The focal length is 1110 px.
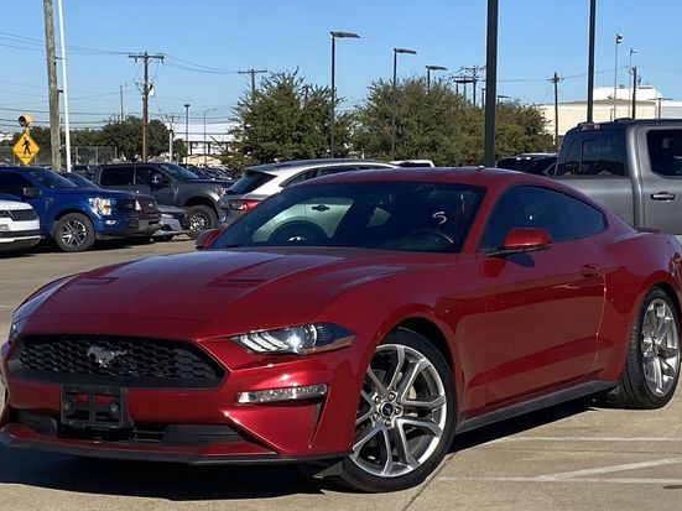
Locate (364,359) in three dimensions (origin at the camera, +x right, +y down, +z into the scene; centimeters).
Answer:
(10, 45, 485)

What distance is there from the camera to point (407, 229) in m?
5.96

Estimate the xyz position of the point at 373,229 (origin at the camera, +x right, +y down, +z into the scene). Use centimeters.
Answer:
(18, -14, 605)

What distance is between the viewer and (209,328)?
15.4ft

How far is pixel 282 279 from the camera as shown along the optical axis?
510 cm

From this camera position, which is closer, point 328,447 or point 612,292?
point 328,447

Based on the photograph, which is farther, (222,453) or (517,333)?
(517,333)

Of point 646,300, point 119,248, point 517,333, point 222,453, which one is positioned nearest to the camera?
point 222,453

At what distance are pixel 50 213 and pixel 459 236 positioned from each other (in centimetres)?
1733

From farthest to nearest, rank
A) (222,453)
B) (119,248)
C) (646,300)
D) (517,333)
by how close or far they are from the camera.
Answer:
(119,248) → (646,300) → (517,333) → (222,453)

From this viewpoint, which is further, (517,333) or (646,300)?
(646,300)

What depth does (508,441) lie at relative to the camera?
6.26 metres

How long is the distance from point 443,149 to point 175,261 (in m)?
50.4

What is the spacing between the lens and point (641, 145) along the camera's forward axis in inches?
450

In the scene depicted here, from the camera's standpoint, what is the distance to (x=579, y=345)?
6284mm

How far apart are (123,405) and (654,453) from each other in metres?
2.90

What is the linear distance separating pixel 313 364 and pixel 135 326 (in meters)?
0.80

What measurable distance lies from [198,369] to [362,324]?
73 centimetres

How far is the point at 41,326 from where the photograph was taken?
5090 millimetres

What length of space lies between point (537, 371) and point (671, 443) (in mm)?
926

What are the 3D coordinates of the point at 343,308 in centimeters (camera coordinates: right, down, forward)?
(1, 23, 487)

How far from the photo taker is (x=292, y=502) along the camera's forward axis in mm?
5047

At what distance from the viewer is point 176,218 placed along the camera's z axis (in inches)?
956
